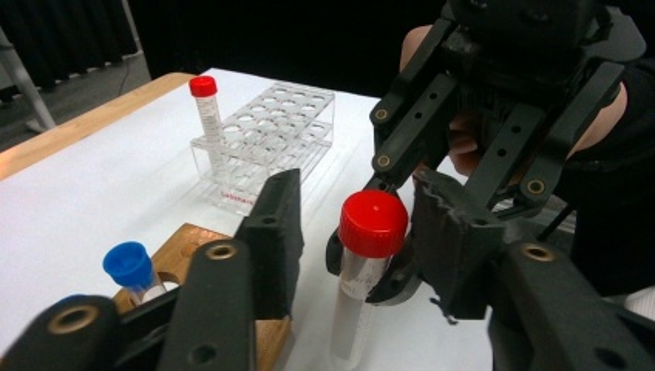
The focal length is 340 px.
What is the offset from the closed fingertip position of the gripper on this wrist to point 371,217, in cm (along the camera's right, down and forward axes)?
(0.4, 0.2, -1.2)

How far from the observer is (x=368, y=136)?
17.85 inches

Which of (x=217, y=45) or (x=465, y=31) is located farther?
(x=217, y=45)

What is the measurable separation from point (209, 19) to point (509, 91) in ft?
4.11

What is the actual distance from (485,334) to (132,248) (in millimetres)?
237

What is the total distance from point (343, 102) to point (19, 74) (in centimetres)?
159.0

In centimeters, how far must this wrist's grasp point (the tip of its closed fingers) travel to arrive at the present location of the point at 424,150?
4.9

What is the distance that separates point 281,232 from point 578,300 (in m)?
0.06

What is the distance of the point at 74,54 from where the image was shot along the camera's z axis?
2.00 metres

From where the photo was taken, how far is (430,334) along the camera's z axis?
0.796 feet

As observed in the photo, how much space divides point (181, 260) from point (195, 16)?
48.96 inches

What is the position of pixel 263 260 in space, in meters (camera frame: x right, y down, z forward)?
(-0.015, 0.017, 0.076)

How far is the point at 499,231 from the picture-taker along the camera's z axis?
0.07 m

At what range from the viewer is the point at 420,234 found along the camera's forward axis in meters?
0.10

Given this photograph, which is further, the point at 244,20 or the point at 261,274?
the point at 244,20

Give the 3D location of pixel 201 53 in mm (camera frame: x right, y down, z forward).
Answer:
(-477, -502, 1265)

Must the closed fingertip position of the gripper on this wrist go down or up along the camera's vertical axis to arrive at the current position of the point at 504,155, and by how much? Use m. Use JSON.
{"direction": "up", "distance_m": 0.018}

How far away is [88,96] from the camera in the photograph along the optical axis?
190.1 centimetres

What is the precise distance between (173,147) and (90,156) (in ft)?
0.31

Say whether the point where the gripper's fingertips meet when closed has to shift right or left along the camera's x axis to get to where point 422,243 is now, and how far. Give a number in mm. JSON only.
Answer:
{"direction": "right", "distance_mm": 18}

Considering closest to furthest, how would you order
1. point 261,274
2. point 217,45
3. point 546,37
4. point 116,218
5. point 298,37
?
point 261,274, point 546,37, point 116,218, point 298,37, point 217,45

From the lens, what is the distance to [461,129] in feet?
0.57

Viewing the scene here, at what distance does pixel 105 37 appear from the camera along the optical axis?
2.13 meters

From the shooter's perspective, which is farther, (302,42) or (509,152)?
(302,42)

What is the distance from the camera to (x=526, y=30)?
0.11 metres

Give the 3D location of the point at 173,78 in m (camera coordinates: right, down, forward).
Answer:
(-0.294, -0.206, 0.638)

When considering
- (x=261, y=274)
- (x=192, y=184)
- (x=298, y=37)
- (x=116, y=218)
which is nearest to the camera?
(x=261, y=274)
